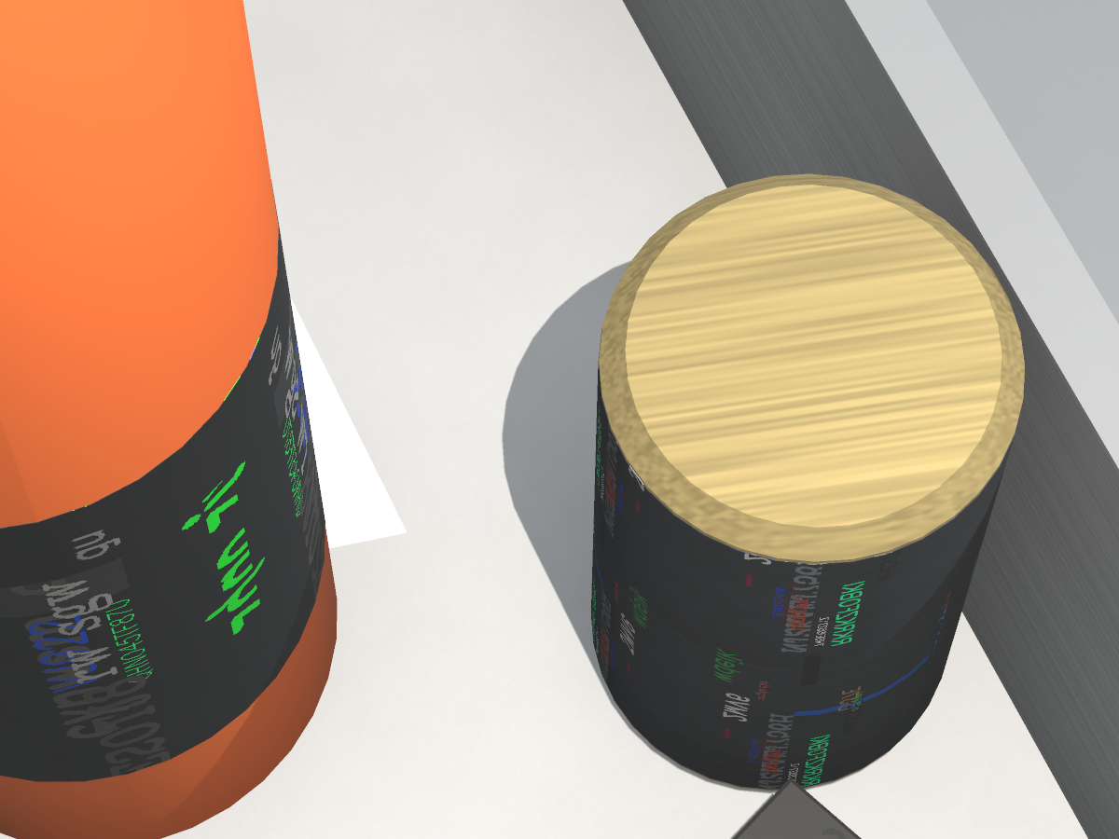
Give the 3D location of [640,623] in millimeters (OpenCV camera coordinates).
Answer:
(14, 34, 598)

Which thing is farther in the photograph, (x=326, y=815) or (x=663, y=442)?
(x=326, y=815)

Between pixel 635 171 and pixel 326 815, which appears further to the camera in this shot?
pixel 635 171

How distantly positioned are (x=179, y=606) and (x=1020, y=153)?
0.730 ft

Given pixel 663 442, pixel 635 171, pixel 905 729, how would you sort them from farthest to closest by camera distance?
pixel 635 171 → pixel 905 729 → pixel 663 442

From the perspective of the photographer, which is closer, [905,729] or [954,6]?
[905,729]

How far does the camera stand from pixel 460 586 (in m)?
0.66

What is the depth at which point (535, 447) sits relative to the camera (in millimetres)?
675

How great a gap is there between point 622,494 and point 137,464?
92mm

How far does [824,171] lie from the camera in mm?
628

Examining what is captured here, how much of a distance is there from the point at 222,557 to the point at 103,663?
2.7 centimetres

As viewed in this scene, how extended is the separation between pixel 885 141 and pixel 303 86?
0.16 meters

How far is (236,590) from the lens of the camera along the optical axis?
1.859 ft

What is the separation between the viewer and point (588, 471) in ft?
2.21

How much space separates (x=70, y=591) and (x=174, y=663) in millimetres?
47

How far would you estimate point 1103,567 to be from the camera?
1.872 ft

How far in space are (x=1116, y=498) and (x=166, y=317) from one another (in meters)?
0.16

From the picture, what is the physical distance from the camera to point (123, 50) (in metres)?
0.43

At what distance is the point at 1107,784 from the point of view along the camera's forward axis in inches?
24.37

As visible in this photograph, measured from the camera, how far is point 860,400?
1.790 ft

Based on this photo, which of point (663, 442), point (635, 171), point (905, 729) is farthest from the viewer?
point (635, 171)

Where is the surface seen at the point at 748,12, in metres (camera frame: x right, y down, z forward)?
(0.033, -0.072, 0.632)

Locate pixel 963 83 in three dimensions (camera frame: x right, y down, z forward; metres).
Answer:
(0.065, -0.054, 0.570)
